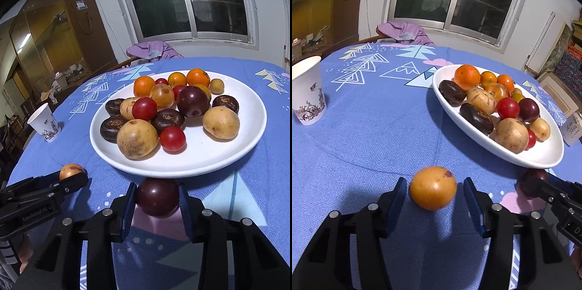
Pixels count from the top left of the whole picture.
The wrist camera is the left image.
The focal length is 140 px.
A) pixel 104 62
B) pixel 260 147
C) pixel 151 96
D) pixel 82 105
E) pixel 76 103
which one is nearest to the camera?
pixel 260 147

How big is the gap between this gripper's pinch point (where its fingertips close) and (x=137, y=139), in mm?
53

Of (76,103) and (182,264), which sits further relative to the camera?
(76,103)

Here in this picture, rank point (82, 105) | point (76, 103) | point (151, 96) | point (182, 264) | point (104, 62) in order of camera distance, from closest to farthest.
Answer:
point (182, 264), point (151, 96), point (82, 105), point (76, 103), point (104, 62)

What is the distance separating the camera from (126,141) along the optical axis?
13.9 cm

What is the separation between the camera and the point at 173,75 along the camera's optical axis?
0.235 metres

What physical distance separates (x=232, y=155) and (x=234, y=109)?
0.296 feet

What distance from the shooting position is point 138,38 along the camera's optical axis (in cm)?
110.7

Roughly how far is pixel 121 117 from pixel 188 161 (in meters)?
0.110

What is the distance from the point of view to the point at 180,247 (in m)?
0.096

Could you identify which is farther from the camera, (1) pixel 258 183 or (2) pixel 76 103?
(2) pixel 76 103

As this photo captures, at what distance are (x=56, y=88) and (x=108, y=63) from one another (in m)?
0.564

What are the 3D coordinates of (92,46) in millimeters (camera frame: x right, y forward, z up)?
(-485, 912, 860)

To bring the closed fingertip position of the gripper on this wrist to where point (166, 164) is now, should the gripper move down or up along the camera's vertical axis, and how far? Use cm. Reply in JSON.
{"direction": "up", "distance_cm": 2.3}

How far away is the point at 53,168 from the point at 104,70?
1149 millimetres

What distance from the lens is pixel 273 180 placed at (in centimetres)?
10.0

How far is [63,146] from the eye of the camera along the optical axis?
0.849 ft

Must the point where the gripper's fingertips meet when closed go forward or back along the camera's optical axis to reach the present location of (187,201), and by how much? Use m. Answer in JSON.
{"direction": "back", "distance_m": 0.041}

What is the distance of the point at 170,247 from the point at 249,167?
121mm

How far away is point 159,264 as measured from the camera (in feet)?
0.294

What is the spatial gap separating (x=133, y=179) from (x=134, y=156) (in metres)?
0.032

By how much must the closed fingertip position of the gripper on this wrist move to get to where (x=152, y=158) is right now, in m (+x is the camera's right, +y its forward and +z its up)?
(-0.006, 0.027, 0.028)

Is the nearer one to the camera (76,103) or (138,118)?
(138,118)

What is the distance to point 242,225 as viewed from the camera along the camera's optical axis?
0.054 metres

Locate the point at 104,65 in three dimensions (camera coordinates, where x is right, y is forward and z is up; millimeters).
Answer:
(-394, 1092, 739)

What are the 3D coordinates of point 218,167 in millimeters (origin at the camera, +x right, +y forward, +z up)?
(54, 91, -17)

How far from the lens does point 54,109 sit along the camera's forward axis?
1.224 metres
